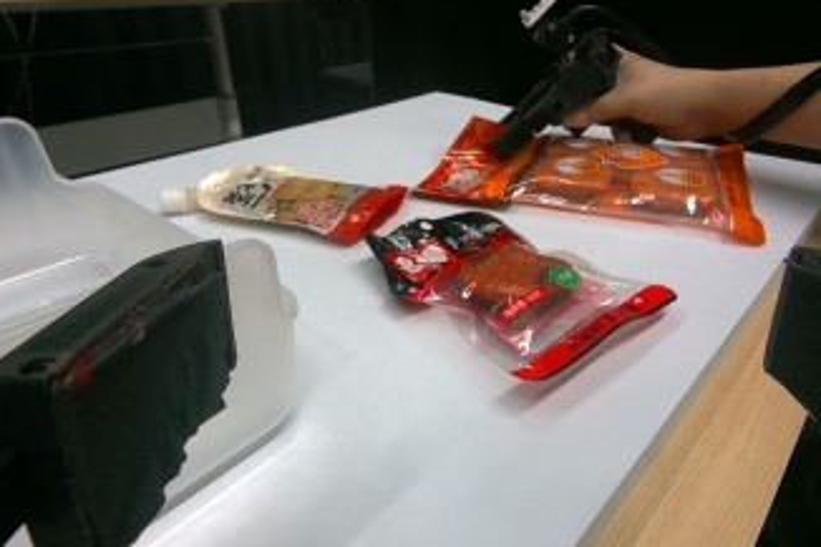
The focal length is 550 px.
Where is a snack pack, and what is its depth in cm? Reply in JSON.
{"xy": [666, 182], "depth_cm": 41.5}
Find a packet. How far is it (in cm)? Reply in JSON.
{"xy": [542, 303], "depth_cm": 27.3}
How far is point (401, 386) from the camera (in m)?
0.246
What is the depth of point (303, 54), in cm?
247.5
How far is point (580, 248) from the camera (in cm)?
36.6
